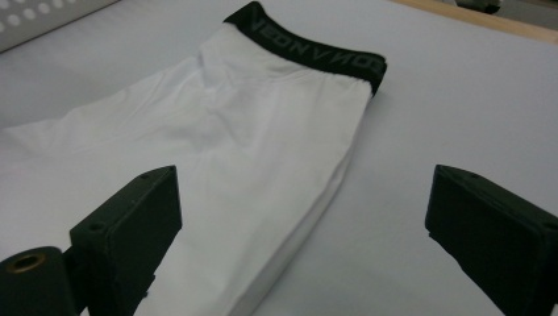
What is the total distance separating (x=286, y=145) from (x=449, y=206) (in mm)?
139

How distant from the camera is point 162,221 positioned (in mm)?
79

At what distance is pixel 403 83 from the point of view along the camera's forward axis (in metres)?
0.27

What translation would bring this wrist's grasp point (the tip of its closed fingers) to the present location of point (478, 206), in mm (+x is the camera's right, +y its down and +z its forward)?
(44, 6, -38)

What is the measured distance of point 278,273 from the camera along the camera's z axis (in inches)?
6.12

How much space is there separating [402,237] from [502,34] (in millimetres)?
312

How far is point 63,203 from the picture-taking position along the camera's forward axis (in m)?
0.18

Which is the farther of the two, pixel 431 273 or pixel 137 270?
pixel 431 273

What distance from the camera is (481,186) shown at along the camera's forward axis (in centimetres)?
7.8

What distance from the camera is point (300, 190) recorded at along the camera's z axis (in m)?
0.19

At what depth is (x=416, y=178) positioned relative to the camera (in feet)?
0.65

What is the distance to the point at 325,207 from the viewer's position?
0.18 m

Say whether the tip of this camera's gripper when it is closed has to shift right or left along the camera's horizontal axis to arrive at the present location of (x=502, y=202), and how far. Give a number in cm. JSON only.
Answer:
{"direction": "right", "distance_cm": 4.7}

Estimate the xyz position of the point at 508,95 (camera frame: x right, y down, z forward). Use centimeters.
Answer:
(21.2, -5.7, 26.1)

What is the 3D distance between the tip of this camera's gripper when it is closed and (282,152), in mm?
98

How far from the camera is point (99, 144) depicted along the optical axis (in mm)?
209

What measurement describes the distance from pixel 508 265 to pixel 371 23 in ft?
1.09

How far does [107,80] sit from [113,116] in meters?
0.05

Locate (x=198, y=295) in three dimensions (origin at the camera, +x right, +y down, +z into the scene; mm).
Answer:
(-41, 71, 147)

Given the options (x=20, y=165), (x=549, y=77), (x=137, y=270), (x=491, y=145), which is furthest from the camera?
(x=549, y=77)

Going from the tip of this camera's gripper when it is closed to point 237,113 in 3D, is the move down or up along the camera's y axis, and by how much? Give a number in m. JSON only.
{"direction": "up", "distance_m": 0.042}

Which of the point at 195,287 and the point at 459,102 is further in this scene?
the point at 459,102

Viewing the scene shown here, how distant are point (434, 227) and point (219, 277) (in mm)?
111

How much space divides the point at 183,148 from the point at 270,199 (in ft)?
0.25

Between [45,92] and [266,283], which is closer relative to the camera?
[266,283]

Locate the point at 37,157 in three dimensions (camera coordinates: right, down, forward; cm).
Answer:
(-17.0, 0.0, 20.0)

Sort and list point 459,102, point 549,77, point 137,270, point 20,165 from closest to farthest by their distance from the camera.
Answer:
1. point 137,270
2. point 20,165
3. point 459,102
4. point 549,77
